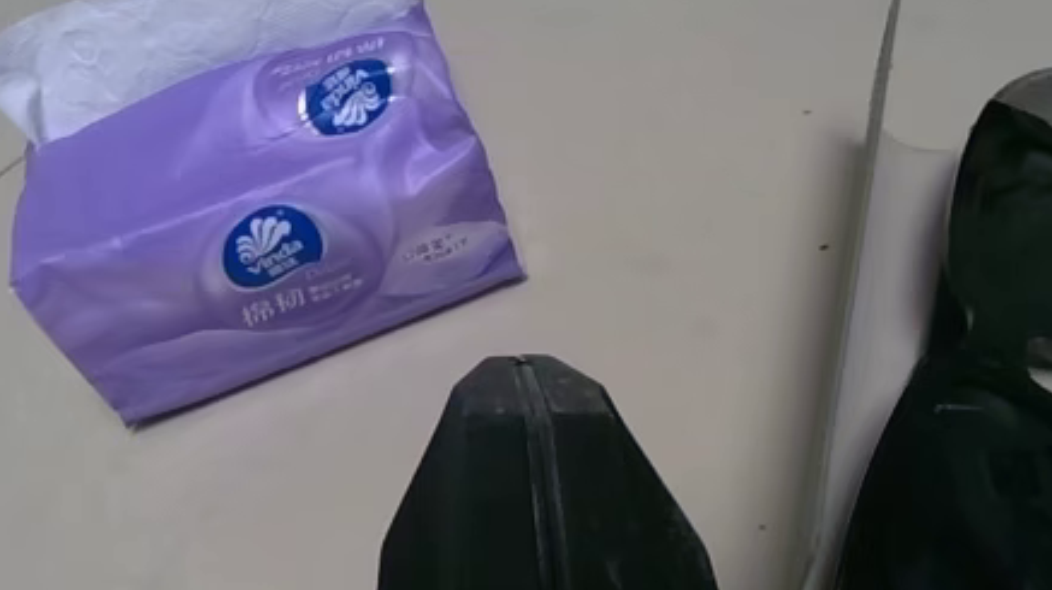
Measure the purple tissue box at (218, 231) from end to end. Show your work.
Real size ≈ 11.5 cm
Edges: (25, 305), (474, 133)
Size in the image = √((474 − 25)² + (305 − 133)²) = 481 px
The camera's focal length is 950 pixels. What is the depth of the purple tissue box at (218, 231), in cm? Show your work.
Depth = focal length × real size / size in the image = 950 × 11.5 / 481 = 22.7 cm
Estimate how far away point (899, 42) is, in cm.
27.8
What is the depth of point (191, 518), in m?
0.24
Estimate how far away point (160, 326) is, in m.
0.24
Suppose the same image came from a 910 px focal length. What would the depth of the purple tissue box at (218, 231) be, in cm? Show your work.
Depth = focal length × real size / size in the image = 910 × 11.5 / 481 = 21.8 cm
